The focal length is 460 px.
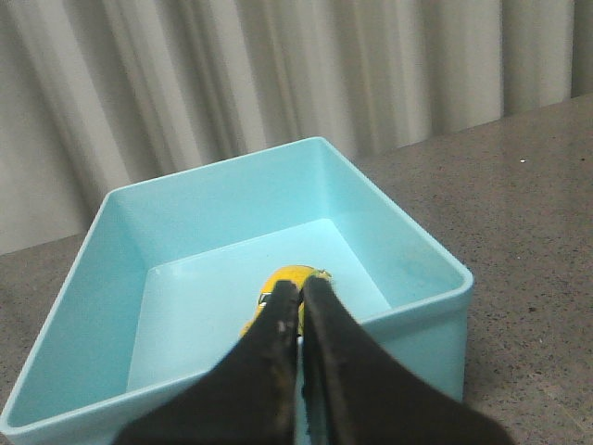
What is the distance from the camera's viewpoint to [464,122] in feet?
2.436

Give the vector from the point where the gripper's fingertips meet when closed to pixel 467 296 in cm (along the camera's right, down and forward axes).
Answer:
(8.7, 1.4, 11.6)

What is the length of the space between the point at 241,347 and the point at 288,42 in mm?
628

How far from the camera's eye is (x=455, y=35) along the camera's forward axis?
681 millimetres

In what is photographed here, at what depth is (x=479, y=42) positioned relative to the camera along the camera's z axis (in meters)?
0.695

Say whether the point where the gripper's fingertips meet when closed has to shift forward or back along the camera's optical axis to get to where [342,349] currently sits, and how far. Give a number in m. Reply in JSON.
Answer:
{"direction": "back", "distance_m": 0.039}

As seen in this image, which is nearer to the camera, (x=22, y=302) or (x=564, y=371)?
(x=564, y=371)

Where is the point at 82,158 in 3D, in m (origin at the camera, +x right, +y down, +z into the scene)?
(-0.299, -0.063, 0.642)

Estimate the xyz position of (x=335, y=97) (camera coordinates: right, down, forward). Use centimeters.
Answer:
(5.6, -15.5, 66.8)

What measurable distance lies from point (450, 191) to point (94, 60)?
0.473m

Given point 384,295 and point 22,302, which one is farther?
point 22,302

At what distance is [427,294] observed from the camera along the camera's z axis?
0.289 metres

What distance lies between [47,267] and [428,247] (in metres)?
0.489

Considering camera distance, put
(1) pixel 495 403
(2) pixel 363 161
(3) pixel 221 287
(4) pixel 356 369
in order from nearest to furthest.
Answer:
(4) pixel 356 369, (1) pixel 495 403, (3) pixel 221 287, (2) pixel 363 161

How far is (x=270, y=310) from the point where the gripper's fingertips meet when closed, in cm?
2.8

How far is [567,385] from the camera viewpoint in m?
0.291

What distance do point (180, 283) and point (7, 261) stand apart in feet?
0.965

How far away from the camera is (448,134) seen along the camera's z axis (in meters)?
0.750

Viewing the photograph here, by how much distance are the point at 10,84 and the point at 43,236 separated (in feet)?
0.676

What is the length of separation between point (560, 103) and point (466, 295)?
2.212ft

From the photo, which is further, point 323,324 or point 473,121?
point 473,121

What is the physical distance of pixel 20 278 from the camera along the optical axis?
0.557 metres

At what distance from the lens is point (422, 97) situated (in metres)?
0.707

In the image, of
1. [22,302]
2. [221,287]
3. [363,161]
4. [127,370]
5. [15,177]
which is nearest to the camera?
[127,370]

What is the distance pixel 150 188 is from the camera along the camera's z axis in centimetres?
47.4

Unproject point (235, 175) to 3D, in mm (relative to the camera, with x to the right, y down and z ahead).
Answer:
(-66, -30, 488)

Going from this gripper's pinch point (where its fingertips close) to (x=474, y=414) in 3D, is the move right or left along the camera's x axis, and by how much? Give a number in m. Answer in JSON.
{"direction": "right", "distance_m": 0.023}
